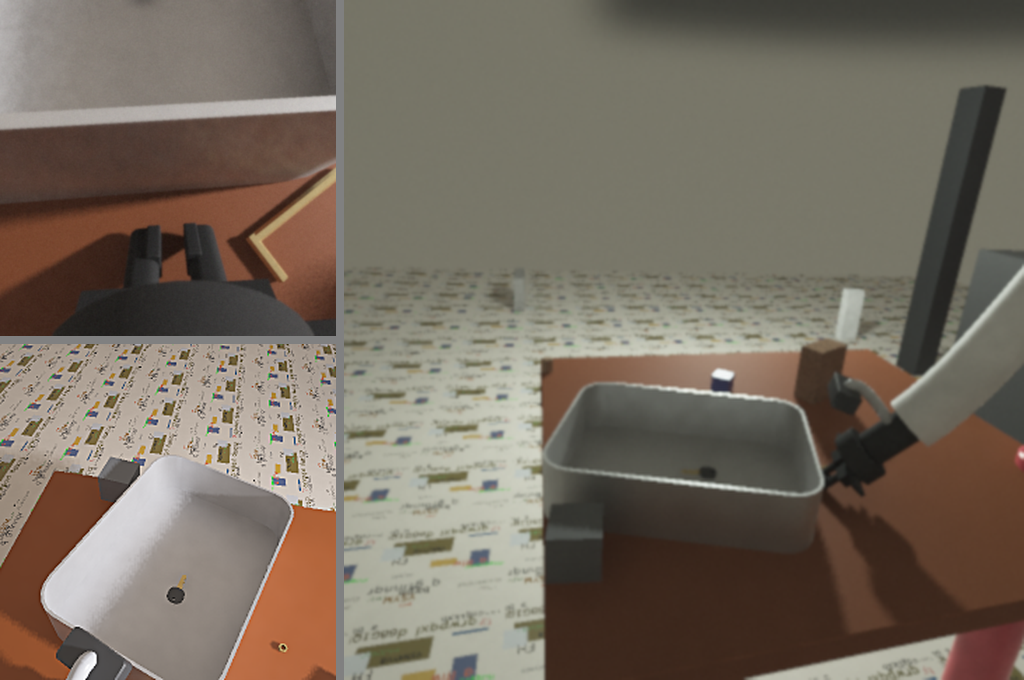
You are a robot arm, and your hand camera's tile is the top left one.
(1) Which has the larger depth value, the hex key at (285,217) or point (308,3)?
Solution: point (308,3)
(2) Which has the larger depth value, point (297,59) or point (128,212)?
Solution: point (297,59)
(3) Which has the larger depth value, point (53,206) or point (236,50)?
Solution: point (236,50)
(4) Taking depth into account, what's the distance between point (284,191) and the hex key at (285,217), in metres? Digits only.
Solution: 0.014
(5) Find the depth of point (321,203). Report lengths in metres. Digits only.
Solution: 0.130
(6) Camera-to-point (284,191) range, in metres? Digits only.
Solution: 0.131
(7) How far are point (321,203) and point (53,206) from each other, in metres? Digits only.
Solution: 0.126
